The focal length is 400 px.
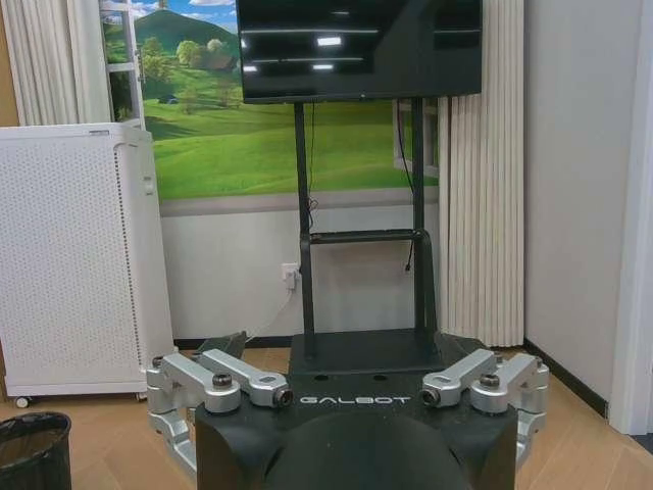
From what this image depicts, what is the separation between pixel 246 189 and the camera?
6.318 ft

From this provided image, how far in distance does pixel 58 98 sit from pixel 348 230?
140.7 centimetres

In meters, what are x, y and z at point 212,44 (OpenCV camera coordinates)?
(-0.497, -0.937, 1.820)

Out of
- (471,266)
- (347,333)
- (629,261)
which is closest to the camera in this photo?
(629,261)

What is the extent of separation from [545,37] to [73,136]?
71.47 inches

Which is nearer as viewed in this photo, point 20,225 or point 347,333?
point 20,225

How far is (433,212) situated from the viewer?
1918 millimetres

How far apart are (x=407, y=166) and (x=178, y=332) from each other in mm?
1418

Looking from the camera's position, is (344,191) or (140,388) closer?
(140,388)

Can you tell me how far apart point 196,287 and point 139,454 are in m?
0.88

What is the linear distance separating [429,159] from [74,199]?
147.5 cm

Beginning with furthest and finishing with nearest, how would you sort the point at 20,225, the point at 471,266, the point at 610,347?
the point at 471,266
the point at 20,225
the point at 610,347

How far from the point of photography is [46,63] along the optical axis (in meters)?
1.70

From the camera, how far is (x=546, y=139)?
1612mm

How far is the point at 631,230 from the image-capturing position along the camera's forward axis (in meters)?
1.17

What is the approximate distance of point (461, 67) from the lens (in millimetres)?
1597

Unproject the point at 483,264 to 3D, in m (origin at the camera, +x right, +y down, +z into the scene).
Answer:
(0.734, 0.074, 1.806)

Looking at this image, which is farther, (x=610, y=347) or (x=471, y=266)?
(x=471, y=266)

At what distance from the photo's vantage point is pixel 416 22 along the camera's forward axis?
156.1cm

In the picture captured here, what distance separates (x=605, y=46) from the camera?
126.5 centimetres

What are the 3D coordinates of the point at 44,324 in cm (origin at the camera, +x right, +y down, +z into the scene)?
(-104.2, 28.4, 149.5)

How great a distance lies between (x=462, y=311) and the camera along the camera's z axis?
183.7 cm

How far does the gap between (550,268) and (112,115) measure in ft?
6.74
